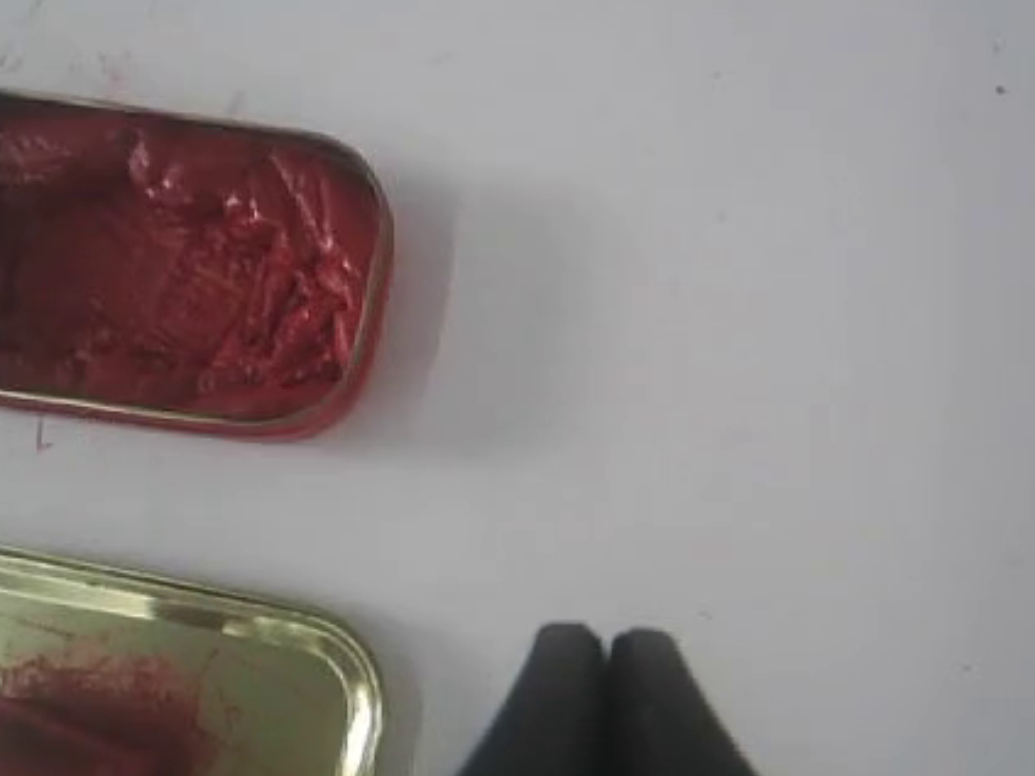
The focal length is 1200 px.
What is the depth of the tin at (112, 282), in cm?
31.8
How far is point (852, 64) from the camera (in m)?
0.356
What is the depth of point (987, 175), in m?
0.347
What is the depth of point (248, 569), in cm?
31.0
